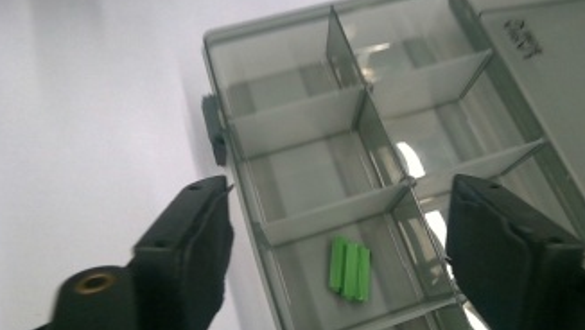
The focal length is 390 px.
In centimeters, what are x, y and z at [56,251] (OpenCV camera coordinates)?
(-11.4, 4.2, 19.1)

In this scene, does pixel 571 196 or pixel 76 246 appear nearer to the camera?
pixel 571 196

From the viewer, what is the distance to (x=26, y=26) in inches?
9.53

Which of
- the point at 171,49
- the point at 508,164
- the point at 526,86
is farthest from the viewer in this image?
the point at 171,49

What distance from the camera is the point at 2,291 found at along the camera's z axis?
18.5 centimetres

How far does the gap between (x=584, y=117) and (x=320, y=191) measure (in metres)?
0.149

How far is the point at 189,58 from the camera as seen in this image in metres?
0.233

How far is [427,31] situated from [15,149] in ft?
0.784

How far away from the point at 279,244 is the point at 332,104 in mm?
71

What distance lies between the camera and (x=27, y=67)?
0.759 feet

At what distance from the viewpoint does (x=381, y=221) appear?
191 mm

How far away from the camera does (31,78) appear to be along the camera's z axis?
0.229m

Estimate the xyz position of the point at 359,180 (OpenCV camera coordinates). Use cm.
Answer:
(3.5, 0.8, 20.1)

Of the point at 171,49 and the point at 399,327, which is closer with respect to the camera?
the point at 399,327

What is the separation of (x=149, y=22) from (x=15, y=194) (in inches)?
4.83

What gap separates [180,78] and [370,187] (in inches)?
4.89

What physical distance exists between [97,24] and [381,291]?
8.83 inches

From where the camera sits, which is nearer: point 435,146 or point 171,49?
point 435,146

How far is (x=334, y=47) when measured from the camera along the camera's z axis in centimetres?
20.4

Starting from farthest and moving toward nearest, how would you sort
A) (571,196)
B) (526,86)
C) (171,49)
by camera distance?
(171,49), (526,86), (571,196)

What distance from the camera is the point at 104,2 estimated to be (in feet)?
0.814

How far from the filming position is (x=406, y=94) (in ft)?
0.632

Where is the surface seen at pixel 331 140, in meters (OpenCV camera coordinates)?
(0.021, -0.013, 0.209)
